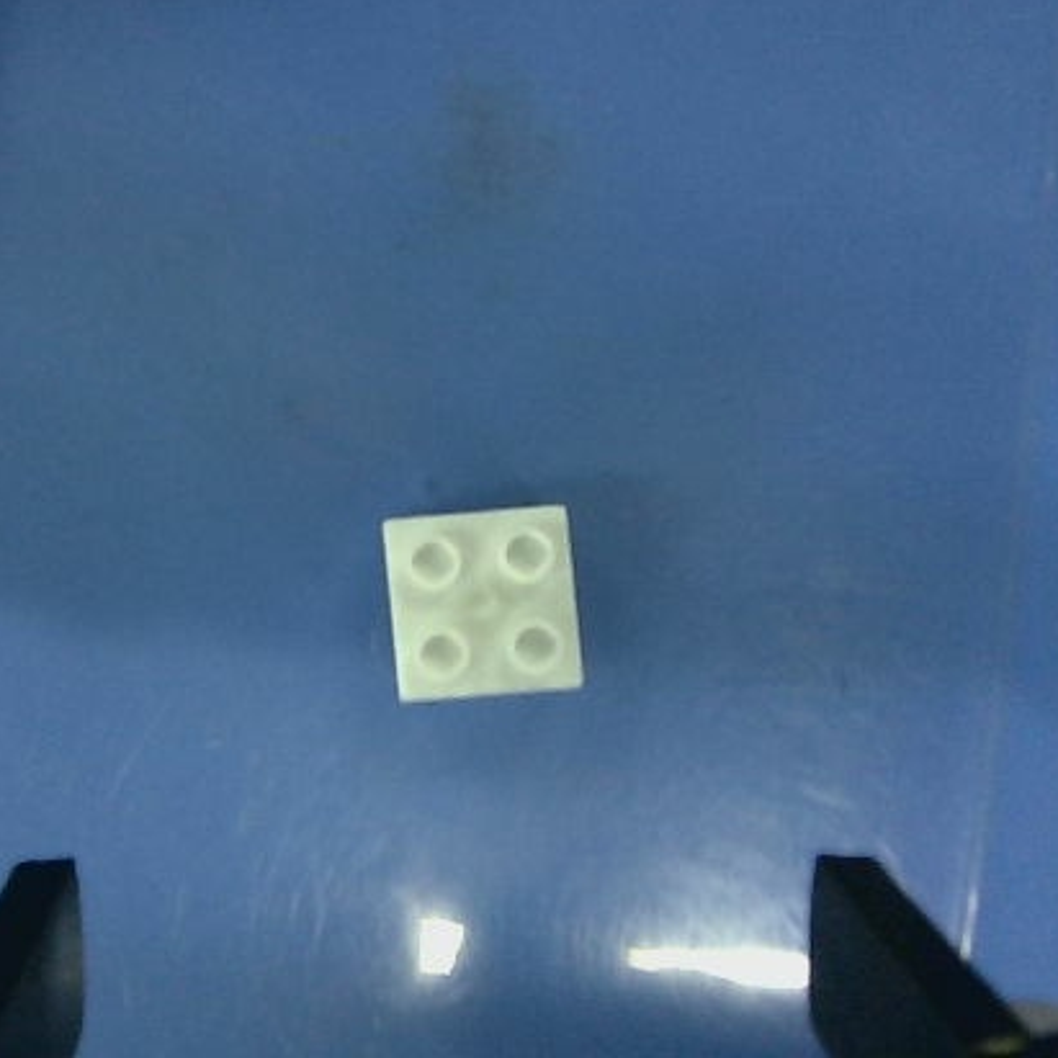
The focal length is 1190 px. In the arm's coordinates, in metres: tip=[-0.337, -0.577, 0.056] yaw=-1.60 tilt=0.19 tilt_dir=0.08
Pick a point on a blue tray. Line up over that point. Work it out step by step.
Blue tray: pixel (186, 202)
Going straight down, the gripper lands at: (434, 777)
Offset right in the picture ≈ -0.044 m
Offset up in the picture ≈ 0.110 m
Picture right, in the arm's axes = (cos(yaw), sin(yaw)) = (cos(-1.60), sin(-1.60)) = (-0.029, -1.000)
Picture up, in the arm's axes = (-sin(yaw), cos(yaw)) = (1.000, -0.029)
Move = offset right × picture right + offset up × picture up = -0.044 × (-0.029, -1.000) + 0.110 × (1.000, -0.029) = (0.111, 0.041) m
Goal = tip + move = (-0.337, -0.577) + (0.111, 0.041) = (-0.226, -0.536) m
Length of the move = √(0.111² + 0.041²) = 0.118 m
Lined up before moving (within 0.02 m)? 0.118 ≥ 0.02, so no
